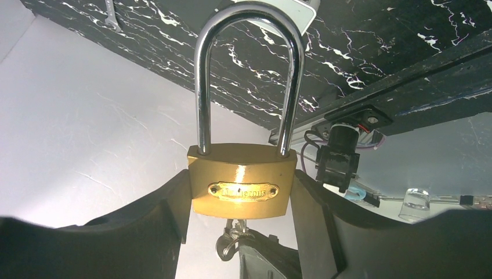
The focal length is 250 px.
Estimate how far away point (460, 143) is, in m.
0.492
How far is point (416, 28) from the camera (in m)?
0.306
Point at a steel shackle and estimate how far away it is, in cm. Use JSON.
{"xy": [239, 14], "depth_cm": 9.5}
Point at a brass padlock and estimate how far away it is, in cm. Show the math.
Location: (241, 174)
Edges: (197, 107), (294, 114)
Apparent span = sqrt((294 - 197)^2 + (114 - 107)^2) = 97 px
True span: about 4.6 cm
Distance = focal length * true span / apparent span = 250 * 4.6 / 97 = 11.9 cm
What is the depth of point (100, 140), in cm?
67.5
